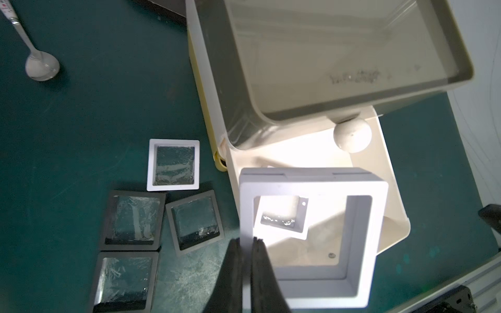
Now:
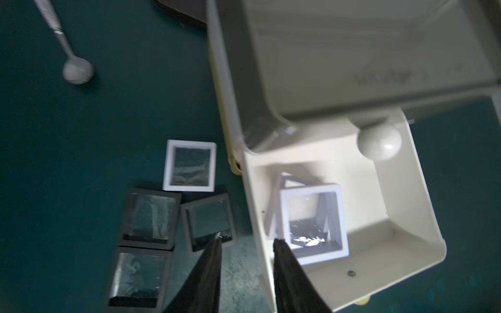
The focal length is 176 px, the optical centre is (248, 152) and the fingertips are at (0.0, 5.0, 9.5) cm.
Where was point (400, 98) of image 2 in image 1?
[369, 96]
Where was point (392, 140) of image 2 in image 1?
[364, 133]
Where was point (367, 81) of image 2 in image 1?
[340, 80]
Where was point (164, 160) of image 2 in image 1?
[146, 160]
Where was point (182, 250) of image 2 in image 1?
[168, 249]
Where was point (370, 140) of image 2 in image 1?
[345, 134]
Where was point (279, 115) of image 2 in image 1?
[262, 115]
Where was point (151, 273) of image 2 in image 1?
[137, 275]
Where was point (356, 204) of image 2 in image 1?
[333, 193]
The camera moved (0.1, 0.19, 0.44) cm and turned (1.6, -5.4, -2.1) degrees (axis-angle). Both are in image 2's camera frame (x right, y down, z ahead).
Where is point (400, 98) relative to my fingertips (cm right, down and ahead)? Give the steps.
In image 1: (369, 96)
Lens distortion: small
Corrected for the turn = (369, 96) rotated by (-1.6, 5.4, 2.1) degrees = (396, 102)
Shift in x = 396 - 400 = -4 px, too small to triangulate
Depth by eye ≈ 9.7 cm
Right of the camera ≈ 8.4 cm
Down from the camera ≈ -2.8 cm
Offset = (right, down, depth) - fingertips = (8.4, -2.8, 9.7) - (0.0, 5.0, 9.5) = (8.4, -7.8, 0.2) cm
Between the fingers? no
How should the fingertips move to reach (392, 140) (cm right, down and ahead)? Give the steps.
In image 1: (364, 133)
Lens distortion: small
Corrected for the turn = (364, 133) rotated by (-1.6, 5.4, 2.1) degrees = (390, 142)
Shift in x = 390 - 392 = -2 px, too small to triangulate
Depth by eye ≈ 12.0 cm
Right of the camera = (x - centre x) · depth / focal length = (392 - 248) · 12.0 / 176 = 9.8 cm
Down from the camera = (y - centre y) · depth / focal length = (140 - 152) · 12.0 / 176 = -0.8 cm
Offset = (right, down, depth) - fingertips = (9.8, -0.8, 12.0) - (0.0, 5.0, 9.5) = (9.8, -5.8, 2.5) cm
Between the fingers? no
